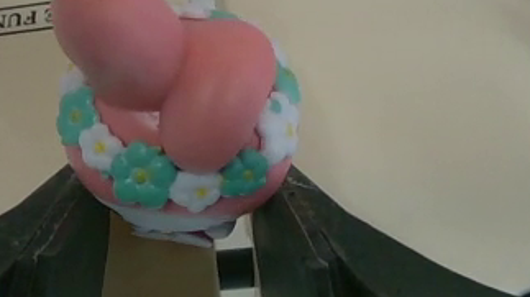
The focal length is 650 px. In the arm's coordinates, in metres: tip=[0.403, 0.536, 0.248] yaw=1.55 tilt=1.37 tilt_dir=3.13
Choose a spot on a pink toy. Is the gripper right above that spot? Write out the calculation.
Pink toy: at (178, 120)
Going straight down, the gripper lands at: (171, 143)
Offset right in the image ~ 0.004 m
Offset up in the image ~ -0.015 m, after correcting for the viewing angle (in raw pixels, the point is above the landing spot)
Image right, in the arm's axes = (cos(yaw), sin(yaw)) = (cos(1.55), sin(1.55)) = (0.021, 1.000)
Image up, in the arm's axes = (-sin(yaw), cos(yaw)) = (-1.000, 0.021)
Move = offset right * image right + offset up * image up = 0.004 * (0.021, 1.000) + (-0.015) * (-1.000, 0.021) = (0.015, 0.004) m
Goal = tip + move = (0.403, 0.536) + (0.015, 0.004) = (0.418, 0.540) m
Length of the move = sqrt(0.015**2 + 0.004**2) = 0.016 m
Lined up (within 0.02 m)? 0.016 < 0.02, so yes
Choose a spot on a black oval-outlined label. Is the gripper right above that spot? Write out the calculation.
Black oval-outlined label: at (25, 18)
Going straight down, the gripper lands at: (171, 143)
Offset right in the image ~ -0.043 m
Offset up in the image ~ 0.044 m
Image right, in the arm's axes = (cos(yaw), sin(yaw)) = (cos(1.55), sin(1.55)) = (0.021, 1.000)
Image up, in the arm's axes = (-sin(yaw), cos(yaw)) = (-1.000, 0.021)
Move = offset right * image right + offset up * image up = -0.043 * (0.021, 1.000) + 0.044 * (-1.000, 0.021) = (-0.045, -0.042) m
Goal = tip + move = (0.403, 0.536) + (-0.045, -0.042) = (0.358, 0.494) m
Length of the move = sqrt((-0.045)**2 + (-0.042)**2) = 0.062 m
Lined up (within 0.02 m)? 0.062 >= 0.02, so no
